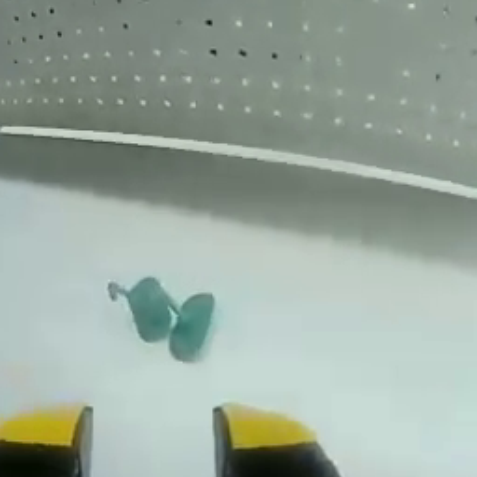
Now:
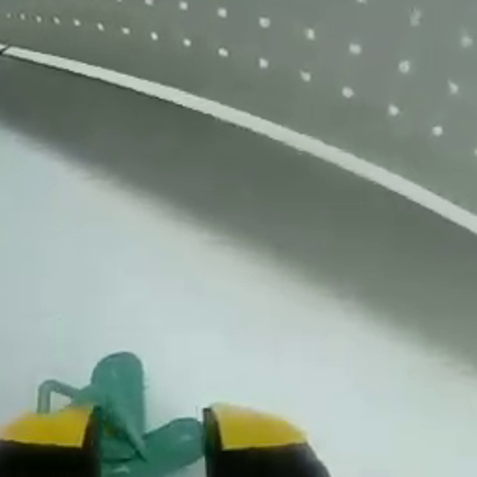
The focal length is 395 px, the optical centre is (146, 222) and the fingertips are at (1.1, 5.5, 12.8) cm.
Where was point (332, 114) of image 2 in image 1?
[290, 127]
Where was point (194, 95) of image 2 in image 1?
[175, 138]
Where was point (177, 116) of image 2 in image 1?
[165, 155]
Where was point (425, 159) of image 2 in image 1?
[366, 143]
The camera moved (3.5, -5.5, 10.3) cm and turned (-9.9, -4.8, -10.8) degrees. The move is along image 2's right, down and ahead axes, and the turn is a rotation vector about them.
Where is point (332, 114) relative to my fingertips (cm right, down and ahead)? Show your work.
In image 1: (290, 127)
Lens distortion: too large to triangulate
Depth ≈ 19.3 cm
Right of the camera ≈ 10.1 cm
Down from the camera ≈ -5.9 cm
Offset = (right, down, depth) - fingertips = (10.1, -5.9, 19.3) - (1.1, 5.5, 12.8) = (9.0, -11.4, 6.5) cm
Between the fingers? no
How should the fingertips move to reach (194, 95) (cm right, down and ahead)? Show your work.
In image 1: (175, 138)
Lens distortion: too large to triangulate
Depth ≈ 26.9 cm
Right of the camera ≈ 3.4 cm
Down from the camera ≈ -9.0 cm
Offset = (right, down, depth) - fingertips = (3.4, -9.0, 26.9) - (1.1, 5.5, 12.8) = (2.3, -14.5, 14.1) cm
Between the fingers? no
